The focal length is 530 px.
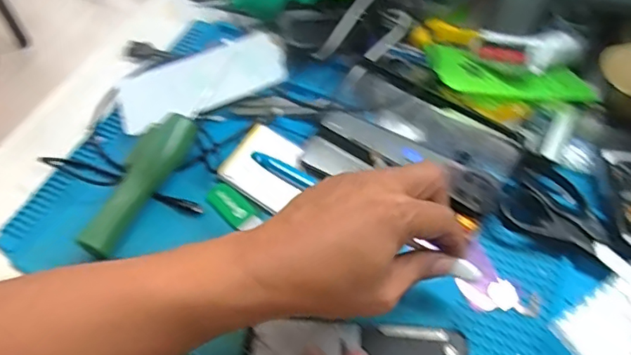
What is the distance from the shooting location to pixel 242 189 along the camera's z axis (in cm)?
46.5

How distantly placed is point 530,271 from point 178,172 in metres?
0.306

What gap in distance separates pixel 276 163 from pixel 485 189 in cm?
17.6

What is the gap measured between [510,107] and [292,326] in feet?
0.903

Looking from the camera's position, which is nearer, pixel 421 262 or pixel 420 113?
pixel 421 262

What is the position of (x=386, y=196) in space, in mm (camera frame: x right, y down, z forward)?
(42, 11, 317)

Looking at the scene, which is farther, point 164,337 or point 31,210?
point 31,210

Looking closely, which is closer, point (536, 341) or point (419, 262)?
point (419, 262)

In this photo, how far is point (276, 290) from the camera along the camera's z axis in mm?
301

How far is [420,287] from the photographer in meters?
0.406

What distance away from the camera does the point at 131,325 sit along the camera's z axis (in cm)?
29.1

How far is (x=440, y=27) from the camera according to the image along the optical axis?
540mm

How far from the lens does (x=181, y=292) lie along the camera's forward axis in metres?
0.295

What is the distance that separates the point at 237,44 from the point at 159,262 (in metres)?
0.283

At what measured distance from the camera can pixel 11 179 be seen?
0.475 meters

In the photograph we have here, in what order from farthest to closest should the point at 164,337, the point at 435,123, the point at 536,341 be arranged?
the point at 435,123 → the point at 536,341 → the point at 164,337

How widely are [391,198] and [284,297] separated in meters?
0.085

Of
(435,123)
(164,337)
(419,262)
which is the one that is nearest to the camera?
(164,337)

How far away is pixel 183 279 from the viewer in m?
0.300

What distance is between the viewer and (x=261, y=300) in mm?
301

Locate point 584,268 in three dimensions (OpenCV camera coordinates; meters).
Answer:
(0.213, 0.072, 0.421)

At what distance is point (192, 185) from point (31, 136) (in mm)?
170

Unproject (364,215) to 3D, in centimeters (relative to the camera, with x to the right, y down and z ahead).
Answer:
(2.9, 2.3, 31.4)
